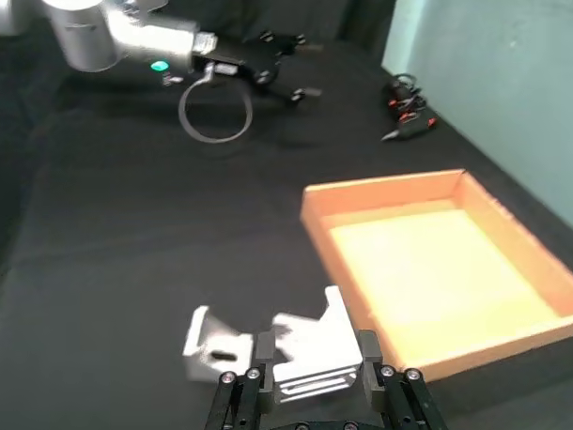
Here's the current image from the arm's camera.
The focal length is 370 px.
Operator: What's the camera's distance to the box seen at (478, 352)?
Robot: Roughly 260 mm.
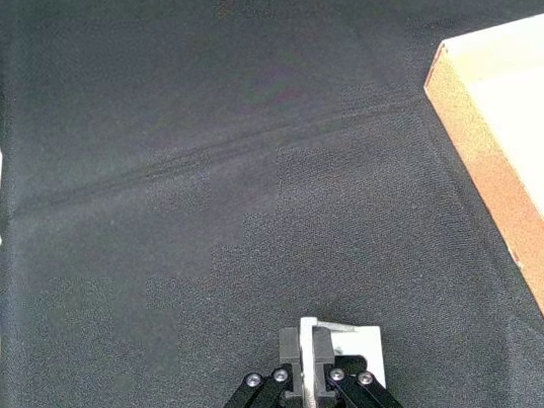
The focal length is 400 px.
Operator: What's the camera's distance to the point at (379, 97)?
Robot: Roughly 255 mm.
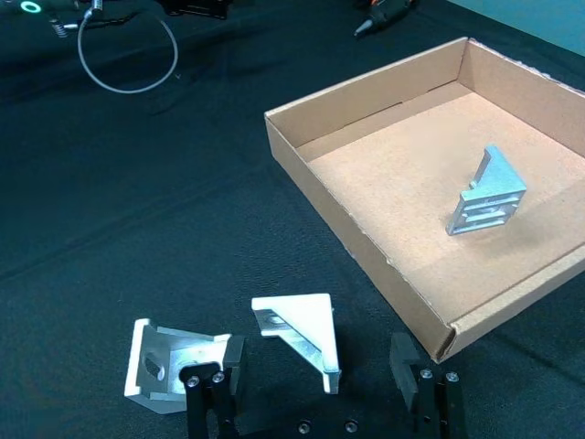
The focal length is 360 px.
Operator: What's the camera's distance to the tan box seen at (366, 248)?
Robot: Roughly 201 mm.
